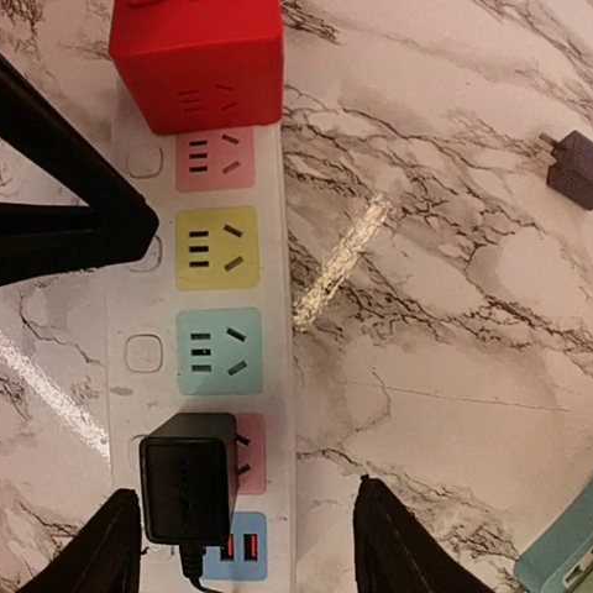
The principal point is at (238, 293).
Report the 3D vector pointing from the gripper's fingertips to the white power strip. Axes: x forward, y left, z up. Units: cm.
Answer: (7.5, 1.6, 3.9)
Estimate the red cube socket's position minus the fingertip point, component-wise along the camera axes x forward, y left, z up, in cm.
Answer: (3.5, 1.4, 12.9)
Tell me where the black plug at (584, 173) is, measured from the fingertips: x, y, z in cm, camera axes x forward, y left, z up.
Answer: (6.8, -17.6, 11.3)
